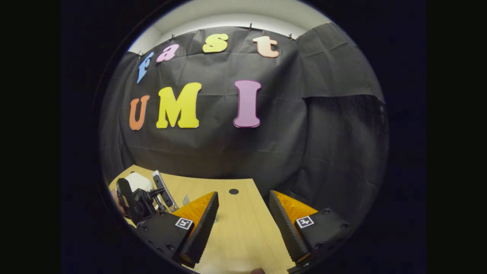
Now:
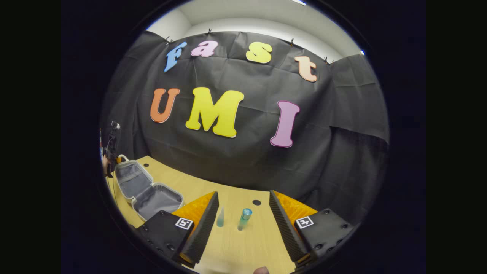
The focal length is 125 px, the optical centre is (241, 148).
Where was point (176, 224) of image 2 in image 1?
on the gripper
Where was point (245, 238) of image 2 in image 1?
[218, 230]
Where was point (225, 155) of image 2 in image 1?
[189, 148]
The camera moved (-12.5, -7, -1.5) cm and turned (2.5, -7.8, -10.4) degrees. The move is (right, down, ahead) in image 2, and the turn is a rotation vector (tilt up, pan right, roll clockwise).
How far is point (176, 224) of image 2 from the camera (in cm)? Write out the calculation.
Same point in image 1: it moves with the camera, so can't triangulate
Depth ≈ 6.3 cm
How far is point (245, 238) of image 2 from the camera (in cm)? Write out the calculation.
Same point in image 1: (218, 230)
Lens distortion: too large to triangulate
Depth ≈ 40.1 cm
